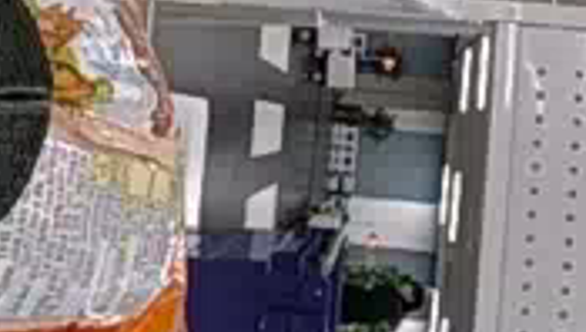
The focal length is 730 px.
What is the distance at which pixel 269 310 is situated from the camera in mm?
1148

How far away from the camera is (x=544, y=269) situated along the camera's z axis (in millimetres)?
489

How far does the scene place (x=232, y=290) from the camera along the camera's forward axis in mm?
1164

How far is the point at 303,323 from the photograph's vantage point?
1137 mm

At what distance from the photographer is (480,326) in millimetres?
494

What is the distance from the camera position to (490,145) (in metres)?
0.490
